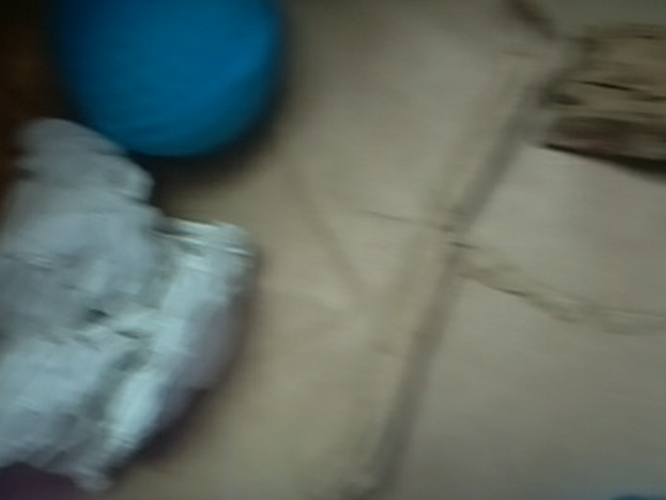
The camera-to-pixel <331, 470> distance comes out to 12 centimetres.
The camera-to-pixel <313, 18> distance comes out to 13 centimetres.
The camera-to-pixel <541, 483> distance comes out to 12 centimetres.
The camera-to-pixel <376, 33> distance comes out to 13 centimetres.
